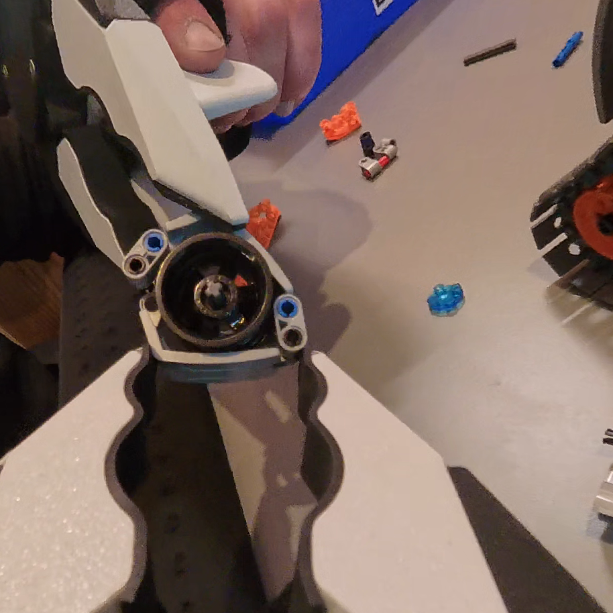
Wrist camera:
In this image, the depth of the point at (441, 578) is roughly 7 cm.
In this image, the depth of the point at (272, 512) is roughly 22 cm.
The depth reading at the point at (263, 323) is 14 cm.
